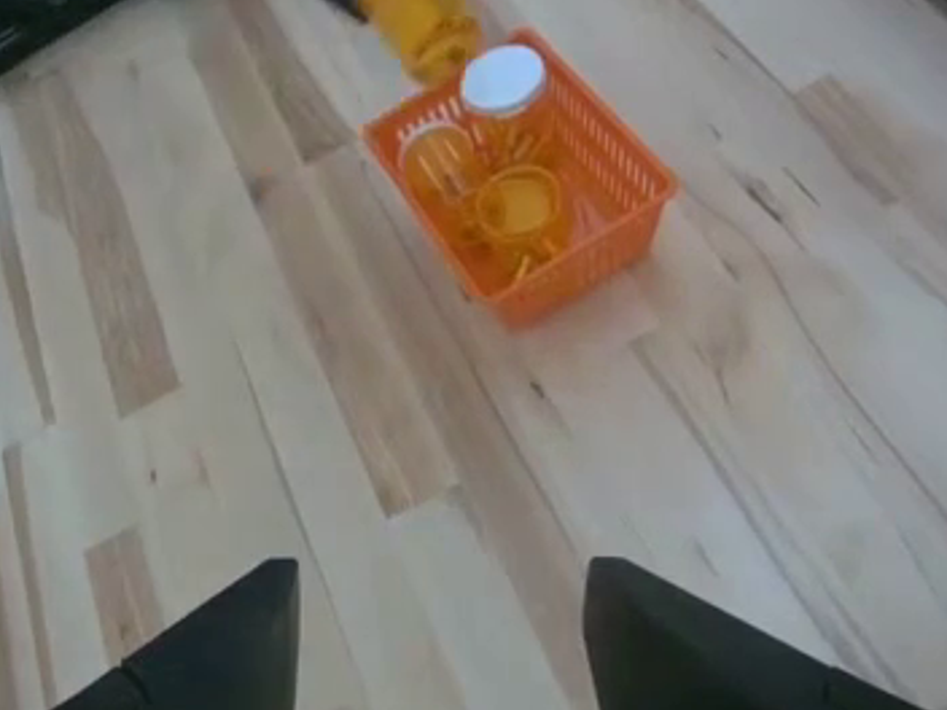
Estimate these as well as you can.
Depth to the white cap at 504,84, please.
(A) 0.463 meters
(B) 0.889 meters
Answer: (A)
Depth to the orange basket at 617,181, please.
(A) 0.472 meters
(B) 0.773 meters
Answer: (A)
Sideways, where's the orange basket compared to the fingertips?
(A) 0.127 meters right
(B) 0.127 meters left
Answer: (A)
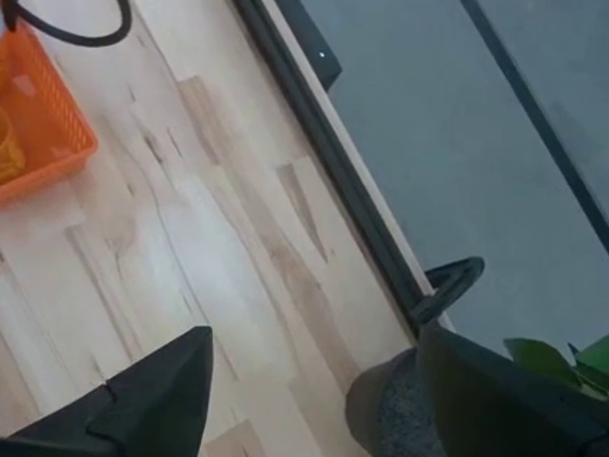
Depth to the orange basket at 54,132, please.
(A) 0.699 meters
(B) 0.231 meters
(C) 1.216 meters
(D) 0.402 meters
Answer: (D)
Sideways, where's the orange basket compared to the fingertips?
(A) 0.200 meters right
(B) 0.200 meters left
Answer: (B)
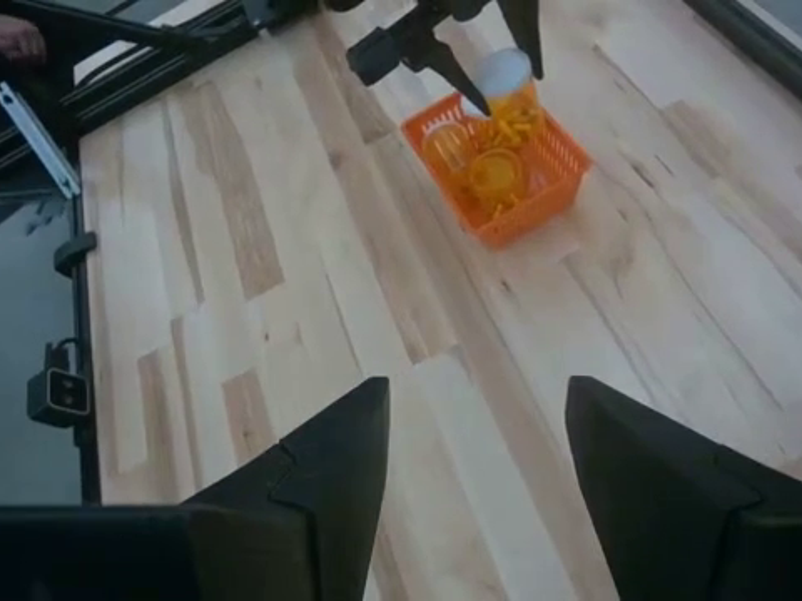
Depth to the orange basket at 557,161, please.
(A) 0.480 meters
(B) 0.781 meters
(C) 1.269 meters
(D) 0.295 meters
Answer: (A)
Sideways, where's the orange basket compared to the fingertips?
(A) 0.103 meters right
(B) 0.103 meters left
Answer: (A)
